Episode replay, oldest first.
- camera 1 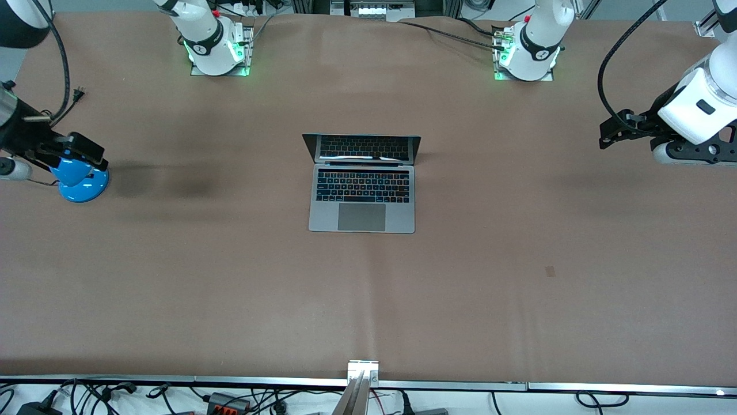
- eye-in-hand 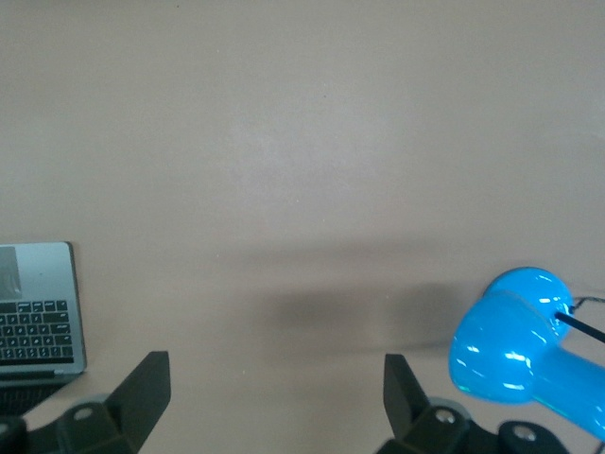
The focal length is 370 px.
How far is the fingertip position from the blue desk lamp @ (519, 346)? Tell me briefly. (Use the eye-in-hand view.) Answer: 25.6 cm in a straight line.
